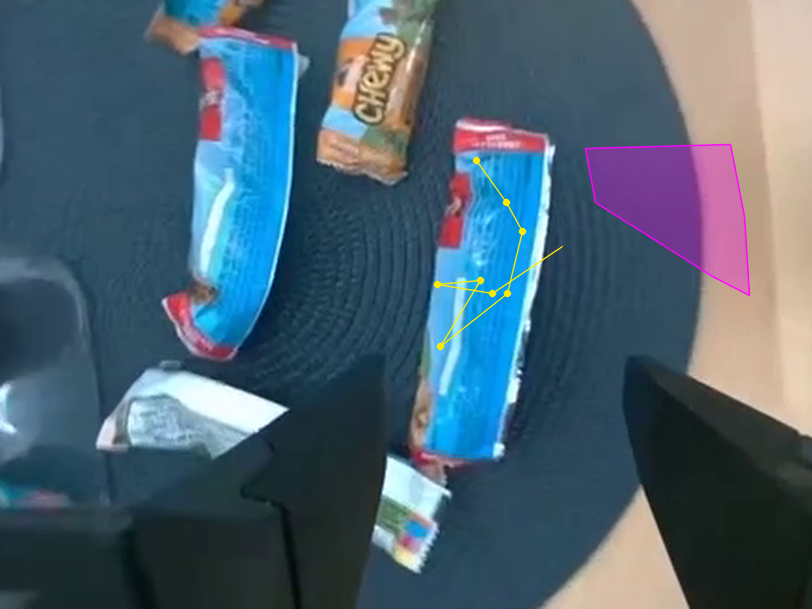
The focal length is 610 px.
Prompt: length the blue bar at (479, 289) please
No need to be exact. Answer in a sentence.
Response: The true length of the blue bar at (479, 289), not its pixel size, is 13 cm.

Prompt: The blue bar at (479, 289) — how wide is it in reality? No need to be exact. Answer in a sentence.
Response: The real width of the blue bar at (479, 289) is roughly 4 cm.

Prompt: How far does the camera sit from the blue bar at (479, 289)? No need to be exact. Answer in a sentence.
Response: The blue bar at (479, 289) appears at a camera distance of 22 cm.

